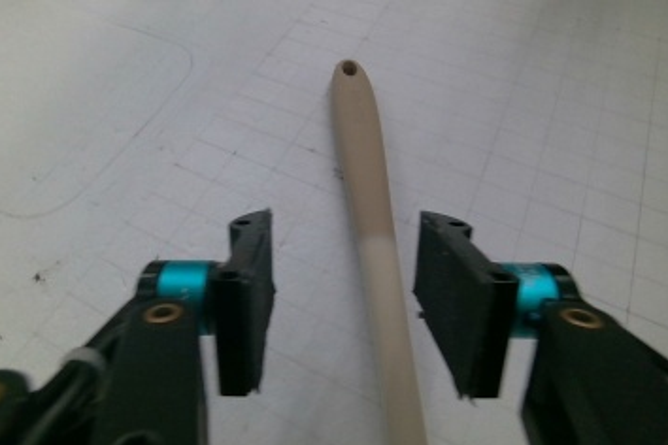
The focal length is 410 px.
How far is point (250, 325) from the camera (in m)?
0.07
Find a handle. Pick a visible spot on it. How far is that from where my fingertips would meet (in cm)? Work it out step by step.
Where the fingertips would meet: pixel (340, 253), depth ≈ 11.4 cm
Handle: pixel (368, 214), depth ≈ 18.3 cm
Ahead = object depth − fingertip depth = 18.3 − 11.4 = 6.9 cm
Right of the fingertips ≈ 1.8 cm
Down from the fingertips ≈ -1.3 cm
Total distance = √(ahead² + right² + down²) = √(6.9² + 1.8² + (-1.3)²) = 7.2 cm
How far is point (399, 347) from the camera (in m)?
0.16
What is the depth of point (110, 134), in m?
0.22
